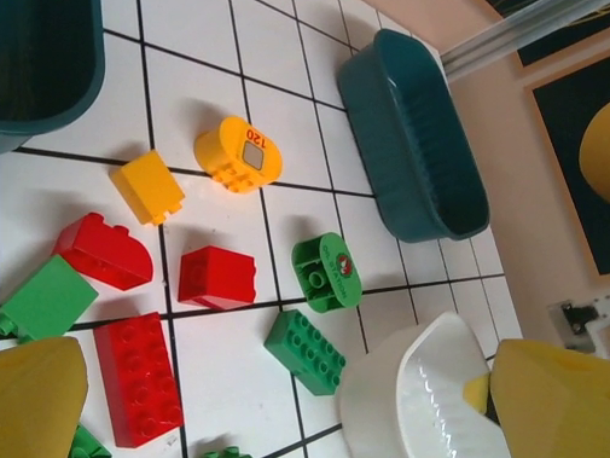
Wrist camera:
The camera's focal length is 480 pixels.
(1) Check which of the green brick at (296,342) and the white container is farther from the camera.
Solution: the white container
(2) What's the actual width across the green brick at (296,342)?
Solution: 3.3 cm
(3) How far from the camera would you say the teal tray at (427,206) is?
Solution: 46.8 cm
